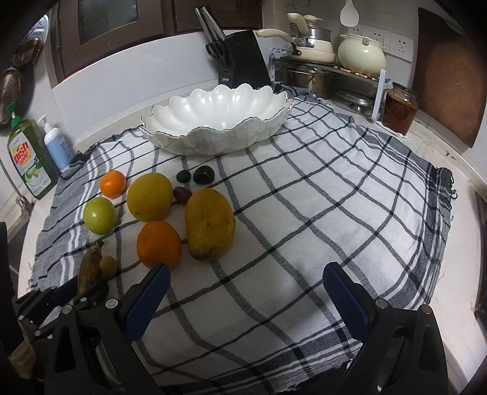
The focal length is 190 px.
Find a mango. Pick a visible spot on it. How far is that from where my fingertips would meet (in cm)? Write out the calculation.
Where the fingertips would meet: at (247, 260), depth ≈ 12.9 cm
Mango: at (210, 223), depth ≈ 16.5 cm
Ahead = object depth - fingertip depth = 16.5 - 12.9 = 3.6 cm
Right of the fingertips ≈ -3.3 cm
Down from the fingertips ≈ -2.4 cm
Straight-line distance = √(ahead² + right² + down²) = √(3.6² + (-3.3)² + (-2.4)²) = 5.4 cm
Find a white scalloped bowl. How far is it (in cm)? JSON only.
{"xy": [219, 120], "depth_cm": 38.7}
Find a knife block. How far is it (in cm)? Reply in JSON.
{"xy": [243, 63], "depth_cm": 42.2}
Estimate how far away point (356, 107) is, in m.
0.47
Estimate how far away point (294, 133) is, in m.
0.34
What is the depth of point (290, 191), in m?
0.23
